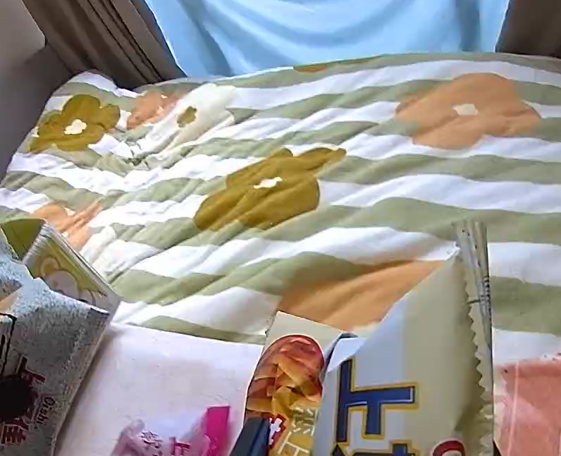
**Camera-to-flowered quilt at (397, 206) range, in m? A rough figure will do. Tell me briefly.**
The flowered quilt at (397, 206) sits 0.63 m from the camera.

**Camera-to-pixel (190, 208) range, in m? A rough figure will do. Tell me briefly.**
Pixel (190, 208) sits 0.84 m from the camera.

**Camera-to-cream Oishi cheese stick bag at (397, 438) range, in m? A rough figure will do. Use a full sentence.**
The cream Oishi cheese stick bag at (397, 438) sits 0.08 m from the camera.

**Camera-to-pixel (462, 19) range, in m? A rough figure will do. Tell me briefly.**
Pixel (462, 19) sits 1.09 m from the camera.

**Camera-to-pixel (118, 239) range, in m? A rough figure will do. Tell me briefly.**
Pixel (118, 239) sits 0.87 m from the camera.

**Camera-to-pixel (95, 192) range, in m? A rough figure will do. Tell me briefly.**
Pixel (95, 192) sits 1.05 m from the camera.

